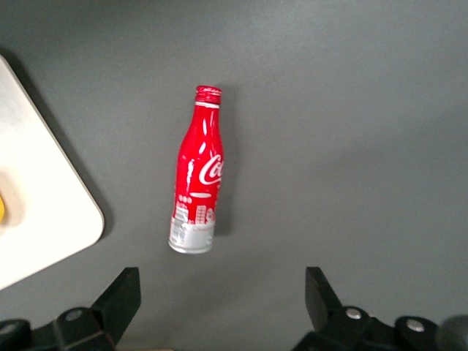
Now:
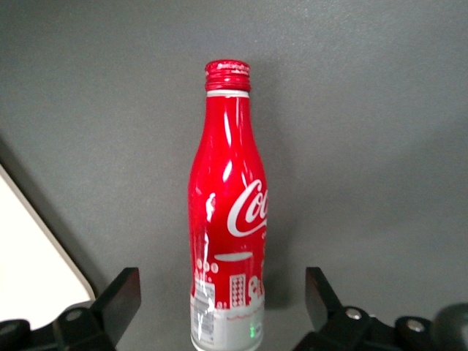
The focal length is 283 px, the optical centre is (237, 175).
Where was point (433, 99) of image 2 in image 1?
[321, 122]
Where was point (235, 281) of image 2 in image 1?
[200, 209]
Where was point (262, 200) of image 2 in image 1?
[220, 166]
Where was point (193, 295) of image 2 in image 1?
[174, 216]
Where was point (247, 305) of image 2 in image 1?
[205, 224]
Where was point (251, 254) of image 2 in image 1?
[210, 195]
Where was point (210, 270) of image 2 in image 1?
[186, 202]
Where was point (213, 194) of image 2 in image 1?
[193, 159]
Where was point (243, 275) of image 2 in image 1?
[205, 206]
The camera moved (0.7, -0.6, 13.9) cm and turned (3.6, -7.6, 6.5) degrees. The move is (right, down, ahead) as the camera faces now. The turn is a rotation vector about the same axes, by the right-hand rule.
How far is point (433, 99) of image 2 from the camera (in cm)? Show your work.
Match in image 1: (321, 122)
Lens distortion: small
Corrected for the turn = (321, 122) rotated by (-3.6, 7.6, -6.5) degrees = (357, 126)
Shift in x = 357 − 433 = -76 px
Pixels from centre = 357 − 237 = 120 px
Depth = (focal length × move right − pixels from centre × move ahead) / shift = (283 × 0.7 − 120 × 13.9) / (-76) = (198.1 − 1668) / (-76) = -1469.9 / (-76) = 19.3 cm
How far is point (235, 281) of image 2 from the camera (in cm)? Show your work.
Match in image 1: (200, 209)
Lens distortion: small
Corrected for the turn = (200, 209) rotated by (-3.6, 7.6, -6.5) degrees = (243, 229)
Shift in y = 229 − 281 = -52 px
Pixels from centre = 229 − 175 = 54 px
Depth = (focal length × move down − pixels from centre × move ahead) / shift = (283 × (-0.6) − 54 × 13.9) / (-52) = (-169.8 − 750.6) / (-52) = -920.4 / (-52) = 17.7 cm
